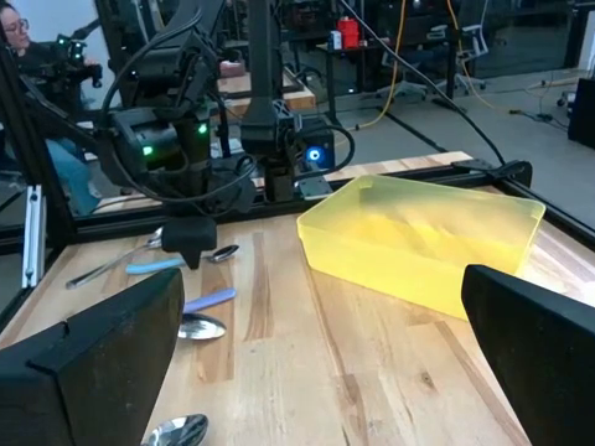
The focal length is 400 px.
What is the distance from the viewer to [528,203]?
19.07 inches

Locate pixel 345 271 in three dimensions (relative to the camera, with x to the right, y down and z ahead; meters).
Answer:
(0.058, 0.059, 0.491)

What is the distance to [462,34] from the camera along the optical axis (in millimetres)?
4718

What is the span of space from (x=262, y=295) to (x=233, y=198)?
127 millimetres

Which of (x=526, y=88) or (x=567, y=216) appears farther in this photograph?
(x=526, y=88)

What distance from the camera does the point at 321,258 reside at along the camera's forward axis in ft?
1.653

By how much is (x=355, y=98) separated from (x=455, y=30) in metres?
1.294

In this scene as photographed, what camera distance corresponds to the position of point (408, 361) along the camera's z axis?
1.238 ft

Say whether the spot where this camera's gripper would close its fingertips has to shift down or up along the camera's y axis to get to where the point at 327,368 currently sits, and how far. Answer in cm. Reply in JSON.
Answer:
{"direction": "down", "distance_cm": 11.8}

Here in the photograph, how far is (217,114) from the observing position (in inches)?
21.11

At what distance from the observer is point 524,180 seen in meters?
0.697

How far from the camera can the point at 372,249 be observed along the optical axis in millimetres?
444

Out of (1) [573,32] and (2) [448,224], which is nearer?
(2) [448,224]

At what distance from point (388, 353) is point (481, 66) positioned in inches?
221.90

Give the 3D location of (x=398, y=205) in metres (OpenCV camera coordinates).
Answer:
(0.152, -0.027, 0.613)

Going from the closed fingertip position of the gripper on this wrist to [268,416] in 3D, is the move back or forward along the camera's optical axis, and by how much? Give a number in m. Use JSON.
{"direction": "forward", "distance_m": 0.229}

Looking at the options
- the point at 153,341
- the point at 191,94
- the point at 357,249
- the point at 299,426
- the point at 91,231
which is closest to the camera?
the point at 153,341

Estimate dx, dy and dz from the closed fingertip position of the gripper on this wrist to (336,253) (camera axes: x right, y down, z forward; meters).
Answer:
(0.036, 0.018, 0.374)

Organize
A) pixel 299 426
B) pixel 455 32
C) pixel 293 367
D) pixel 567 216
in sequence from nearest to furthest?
pixel 299 426, pixel 293 367, pixel 567 216, pixel 455 32

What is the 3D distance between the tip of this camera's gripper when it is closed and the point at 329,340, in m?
0.319

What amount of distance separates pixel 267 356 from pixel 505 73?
19.291 feet

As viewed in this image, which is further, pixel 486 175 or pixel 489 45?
pixel 489 45

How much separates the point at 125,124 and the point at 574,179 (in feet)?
9.998

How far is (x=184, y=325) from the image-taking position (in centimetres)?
43.0

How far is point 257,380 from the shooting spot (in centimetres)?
37.3

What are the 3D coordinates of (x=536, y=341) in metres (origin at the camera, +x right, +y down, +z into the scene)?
(0.048, 0.024, 0.081)

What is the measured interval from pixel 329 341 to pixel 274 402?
8.6 centimetres
